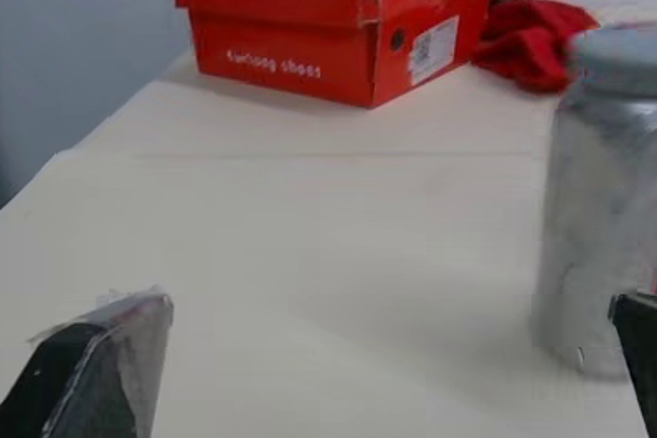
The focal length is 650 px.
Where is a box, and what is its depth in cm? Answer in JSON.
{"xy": [347, 23], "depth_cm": 45.9}
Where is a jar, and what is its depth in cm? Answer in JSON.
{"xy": [647, 134], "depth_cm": 19.4}
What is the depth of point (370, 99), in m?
0.486
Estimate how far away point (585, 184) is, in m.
0.211
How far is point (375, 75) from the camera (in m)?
0.478
